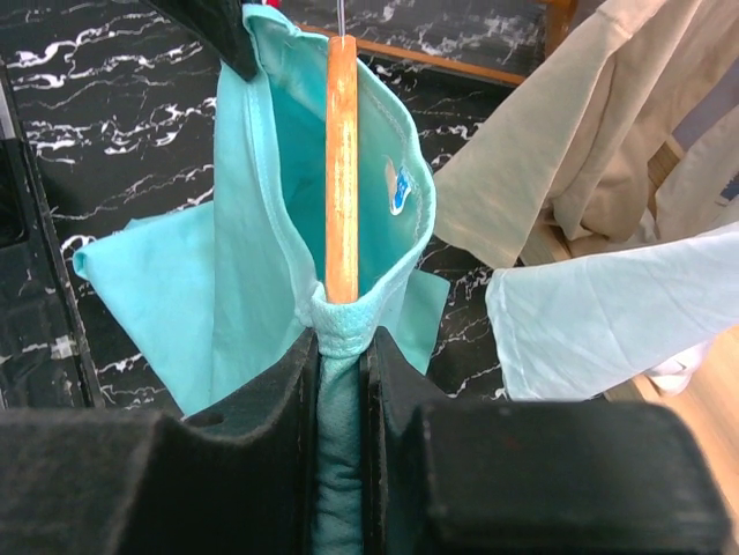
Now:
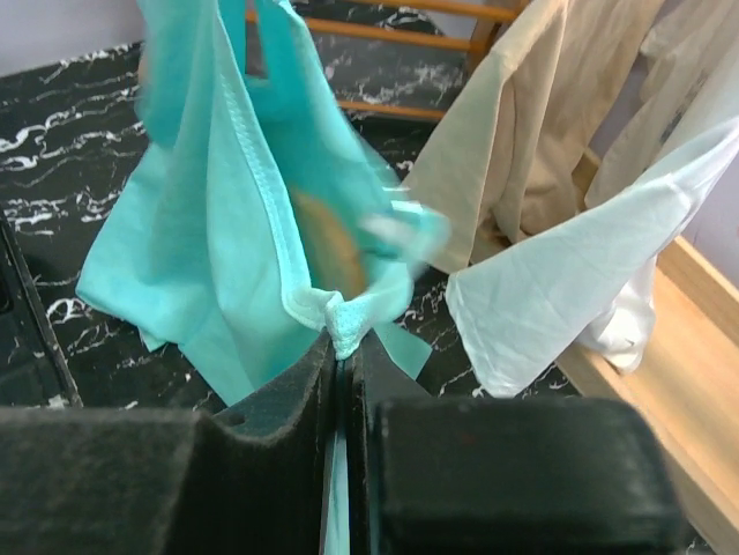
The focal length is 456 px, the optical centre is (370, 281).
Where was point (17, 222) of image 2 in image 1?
[39, 146]
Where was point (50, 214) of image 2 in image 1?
[73, 141]
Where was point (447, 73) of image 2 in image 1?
[520, 28]
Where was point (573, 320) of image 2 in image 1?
[638, 361]
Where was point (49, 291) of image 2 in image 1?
[65, 225]
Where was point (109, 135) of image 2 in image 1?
[141, 60]
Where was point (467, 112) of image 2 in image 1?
[550, 86]
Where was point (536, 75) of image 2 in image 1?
[649, 49]
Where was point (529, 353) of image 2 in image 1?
[574, 380]
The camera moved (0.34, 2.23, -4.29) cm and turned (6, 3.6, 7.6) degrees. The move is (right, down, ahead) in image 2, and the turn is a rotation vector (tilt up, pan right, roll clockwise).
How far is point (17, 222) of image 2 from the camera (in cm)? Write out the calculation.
Match in image 1: (39, 146)
Lens distortion: small
Without the rotation = (39, 146) rotated by (-6, -3.6, -7.6) degrees = (-12, 239)
Shift in x = -12 - 17 = -29 px
Pixels from centre = -12 - 370 = -382 px
Depth = (focal length · move right - pixels from centre · move ahead) / shift = (456 · 0.34 - (-382) · (-4.29)) / (-29) = (155.04 - 1638.78) / (-29) = -1483.74 / (-29) = 51.2 cm
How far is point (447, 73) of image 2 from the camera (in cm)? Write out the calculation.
Match in image 1: (520, 28)
Lens distortion: small
Without the rotation = (520, 28) rotated by (-6, -3.6, -7.6) degrees = (453, 76)
Shift in x = 453 - 447 = 6 px, too small to triangulate
Estimated depth ≈ 73.4 cm
